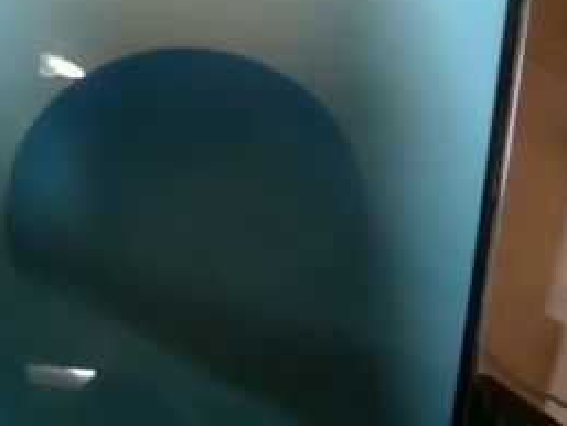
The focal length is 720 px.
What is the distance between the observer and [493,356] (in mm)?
521

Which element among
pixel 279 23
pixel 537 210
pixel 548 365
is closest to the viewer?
pixel 279 23

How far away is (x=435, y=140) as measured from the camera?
8.1cm

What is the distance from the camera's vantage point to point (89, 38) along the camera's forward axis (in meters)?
0.072

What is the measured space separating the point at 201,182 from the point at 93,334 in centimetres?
2.3

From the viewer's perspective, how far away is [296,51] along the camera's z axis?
0.247 ft

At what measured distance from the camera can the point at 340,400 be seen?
0.295 feet

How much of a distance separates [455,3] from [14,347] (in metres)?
0.063

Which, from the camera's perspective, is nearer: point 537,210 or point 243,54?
point 243,54

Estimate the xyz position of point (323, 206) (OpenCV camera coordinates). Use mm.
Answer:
(4, -1, 82)

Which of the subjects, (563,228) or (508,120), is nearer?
(508,120)

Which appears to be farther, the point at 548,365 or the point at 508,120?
the point at 548,365

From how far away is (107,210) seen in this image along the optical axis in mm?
78

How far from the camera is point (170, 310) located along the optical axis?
84mm

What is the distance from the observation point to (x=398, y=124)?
79mm

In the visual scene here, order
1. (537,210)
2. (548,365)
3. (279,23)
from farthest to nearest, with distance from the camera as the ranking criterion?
1. (548,365)
2. (537,210)
3. (279,23)

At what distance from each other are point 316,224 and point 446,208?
0.58 inches

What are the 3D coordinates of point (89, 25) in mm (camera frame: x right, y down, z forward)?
(-20, -19, 71)

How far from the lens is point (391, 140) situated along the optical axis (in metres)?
0.080

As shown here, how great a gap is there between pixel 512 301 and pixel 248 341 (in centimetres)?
46.6

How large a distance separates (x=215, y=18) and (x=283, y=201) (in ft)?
0.071

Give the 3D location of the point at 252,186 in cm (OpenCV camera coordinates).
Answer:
(-0.4, -0.3, 8.0)

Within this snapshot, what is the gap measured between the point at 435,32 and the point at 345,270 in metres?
0.028
